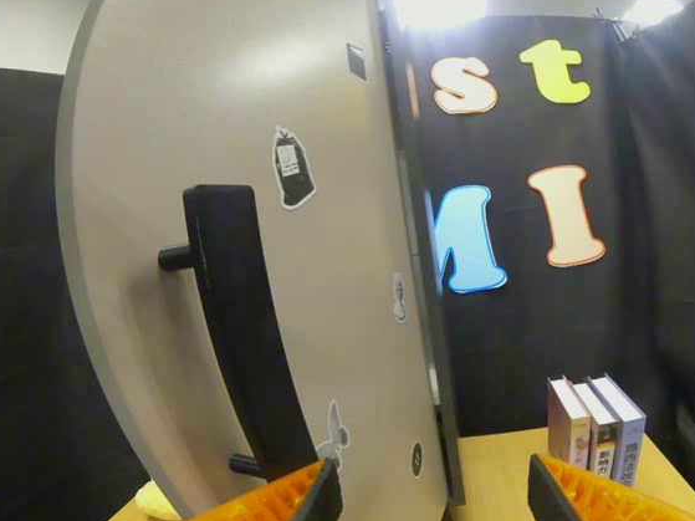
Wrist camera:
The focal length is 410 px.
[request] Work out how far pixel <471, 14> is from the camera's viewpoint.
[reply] Around 103.1 cm
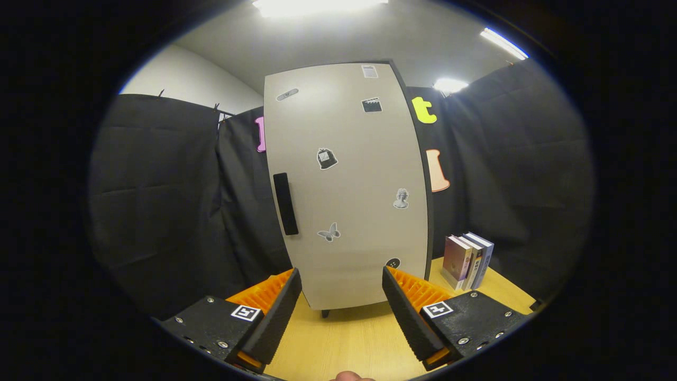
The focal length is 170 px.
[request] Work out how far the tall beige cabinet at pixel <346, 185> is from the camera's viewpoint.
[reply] Around 31.9 cm
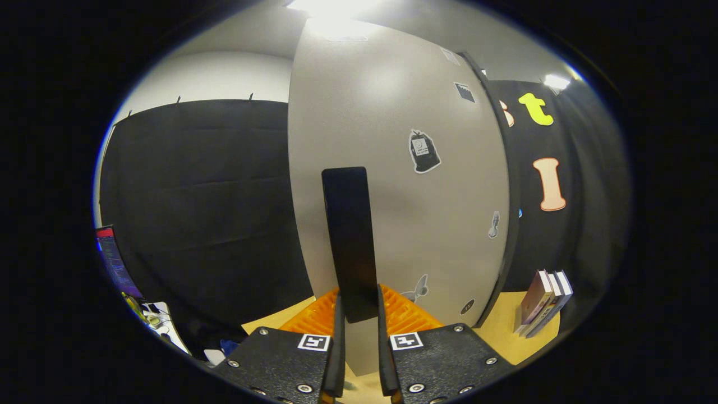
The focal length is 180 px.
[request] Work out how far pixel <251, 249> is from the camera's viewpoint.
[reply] Around 83.1 cm
